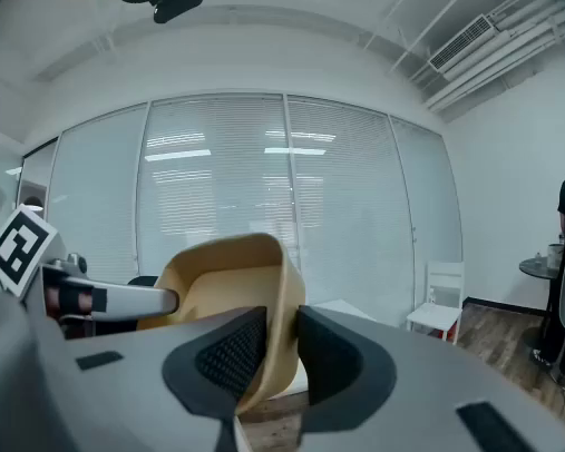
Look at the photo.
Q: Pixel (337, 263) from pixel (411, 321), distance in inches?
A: 34.2 inches
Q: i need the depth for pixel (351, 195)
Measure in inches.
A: 47.7 inches
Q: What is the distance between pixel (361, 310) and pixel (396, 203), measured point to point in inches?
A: 37.1 inches
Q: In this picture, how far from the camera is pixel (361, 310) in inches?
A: 45.3 inches
